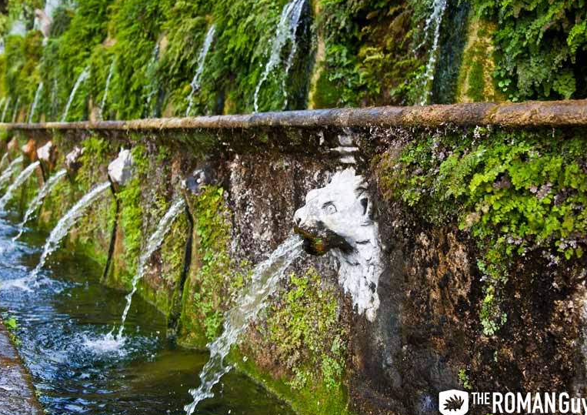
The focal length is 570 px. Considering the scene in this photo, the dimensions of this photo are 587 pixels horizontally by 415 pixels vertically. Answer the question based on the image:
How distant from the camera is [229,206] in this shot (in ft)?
17.1

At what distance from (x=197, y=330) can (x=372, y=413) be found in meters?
2.47

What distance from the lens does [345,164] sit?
3.69m

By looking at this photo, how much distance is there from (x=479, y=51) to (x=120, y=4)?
10.1 meters

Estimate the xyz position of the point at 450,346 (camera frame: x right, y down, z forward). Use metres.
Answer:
(0.82, 0.72, 2.97)

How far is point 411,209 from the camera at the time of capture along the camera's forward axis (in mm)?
3186

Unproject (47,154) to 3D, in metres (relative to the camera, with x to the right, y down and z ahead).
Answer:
(-4.73, -1.02, 10.89)

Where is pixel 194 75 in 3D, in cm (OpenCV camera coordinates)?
(-155, -206, 885)

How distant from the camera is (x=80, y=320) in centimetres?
608

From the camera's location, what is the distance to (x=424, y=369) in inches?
124

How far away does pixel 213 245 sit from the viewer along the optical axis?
544 centimetres

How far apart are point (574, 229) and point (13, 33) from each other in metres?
30.1

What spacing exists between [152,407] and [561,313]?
2.98m

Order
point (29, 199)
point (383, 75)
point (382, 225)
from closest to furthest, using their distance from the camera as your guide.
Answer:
point (382, 225)
point (383, 75)
point (29, 199)

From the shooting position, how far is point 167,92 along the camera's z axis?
30.6 ft

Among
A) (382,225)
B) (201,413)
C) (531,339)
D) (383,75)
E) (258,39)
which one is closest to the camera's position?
(531,339)

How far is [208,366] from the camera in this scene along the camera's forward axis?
490 centimetres

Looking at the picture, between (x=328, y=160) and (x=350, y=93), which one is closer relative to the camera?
(x=328, y=160)

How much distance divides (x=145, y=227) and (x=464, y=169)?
515cm

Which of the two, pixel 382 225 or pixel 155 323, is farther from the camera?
pixel 155 323

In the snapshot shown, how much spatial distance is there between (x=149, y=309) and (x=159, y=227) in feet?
3.34

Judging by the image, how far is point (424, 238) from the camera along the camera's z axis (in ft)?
10.2

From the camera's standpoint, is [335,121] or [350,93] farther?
[350,93]
